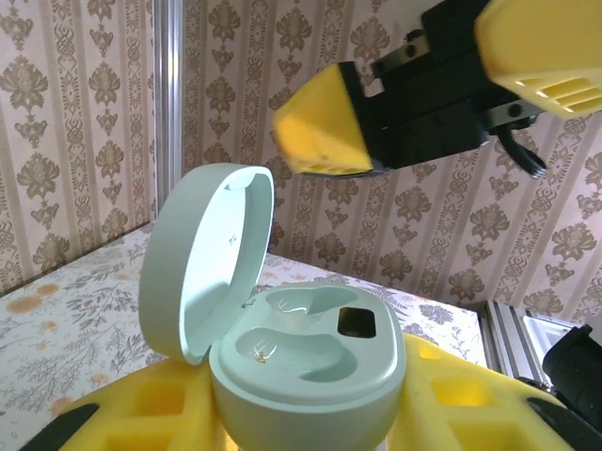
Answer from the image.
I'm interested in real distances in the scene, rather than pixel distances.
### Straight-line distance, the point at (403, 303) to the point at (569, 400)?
The point at (403, 303) and the point at (569, 400) are 0.303 m apart.

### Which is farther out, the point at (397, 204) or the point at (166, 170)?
Between the point at (397, 204) and the point at (166, 170), the more distant from the lens is the point at (166, 170).

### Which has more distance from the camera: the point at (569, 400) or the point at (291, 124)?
Of the point at (291, 124) and the point at (569, 400), the one farther from the camera is the point at (569, 400).

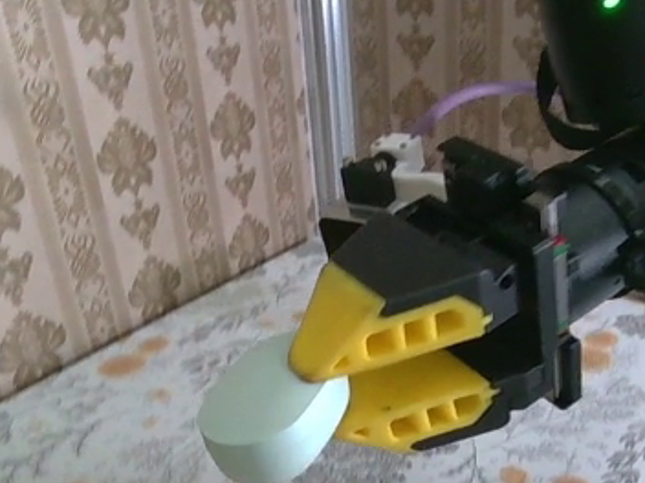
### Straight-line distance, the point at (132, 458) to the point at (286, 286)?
The point at (132, 458) and the point at (286, 286) are 0.302 m apart.

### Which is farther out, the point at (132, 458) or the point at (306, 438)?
Between the point at (132, 458) and the point at (306, 438), the more distant from the lens is the point at (132, 458).

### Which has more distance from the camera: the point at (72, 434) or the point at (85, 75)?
Of the point at (85, 75) and the point at (72, 434), the one farther from the camera is the point at (85, 75).

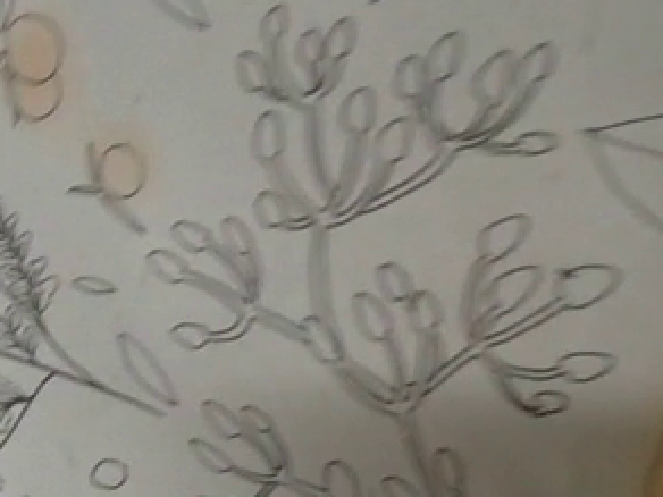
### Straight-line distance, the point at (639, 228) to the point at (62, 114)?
The point at (639, 228) and the point at (62, 114) are 0.072 m apart.

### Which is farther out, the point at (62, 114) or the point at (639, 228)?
Between the point at (62, 114) and the point at (639, 228), the more distant from the lens is the point at (62, 114).

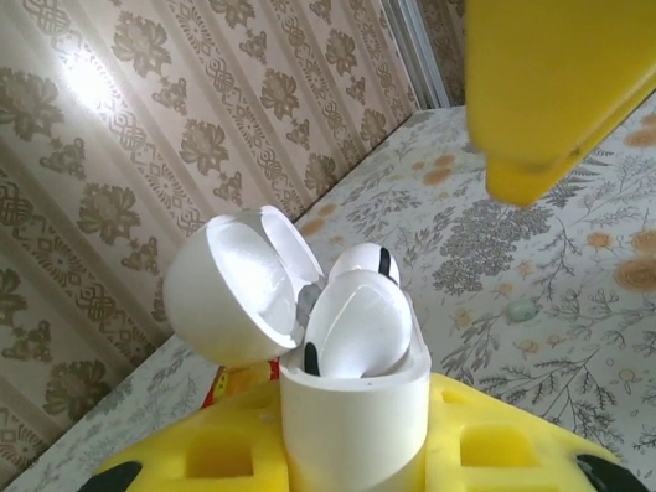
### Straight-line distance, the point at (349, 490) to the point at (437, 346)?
The point at (349, 490) and the point at (437, 346) are 0.349 m apart.

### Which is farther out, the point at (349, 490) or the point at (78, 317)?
Between the point at (349, 490) and the point at (78, 317), the more distant from the lens is the point at (78, 317).

